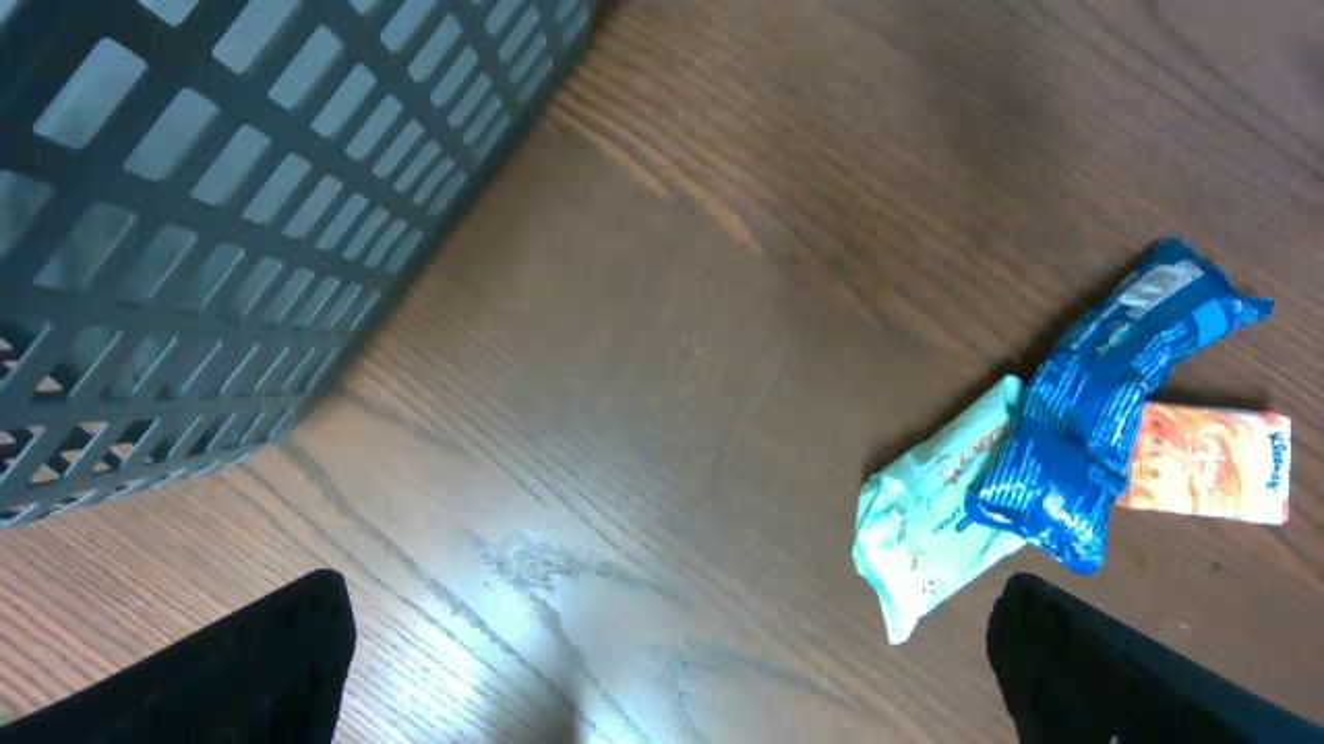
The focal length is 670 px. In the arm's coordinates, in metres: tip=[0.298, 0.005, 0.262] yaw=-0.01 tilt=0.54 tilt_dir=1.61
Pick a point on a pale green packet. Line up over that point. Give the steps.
Pale green packet: at (921, 550)
Spot straight below the gripper: (678, 478)
Gap right in the image ≈ 0.119 m
Gap up in the image ≈ -0.031 m
Image right, in the arm's axes = (cos(yaw), sin(yaw)) = (cos(-0.01), sin(-0.01)) = (1.000, -0.010)
Image up, in the arm's axes = (-sin(yaw), cos(yaw)) = (0.010, 1.000)
Move = gap right × image right + gap up × image up = 0.119 × (1.000, -0.010) + (-0.031) × (0.010, 1.000) = (0.119, -0.032) m
Goal = tip + move = (0.298, 0.005) + (0.119, -0.032) = (0.417, -0.027) m
Distance to move = √(0.119² + (-0.032)²) = 0.123 m
Lined up to begin with (within 0.02 m)? 0.123 ≥ 0.02, so no
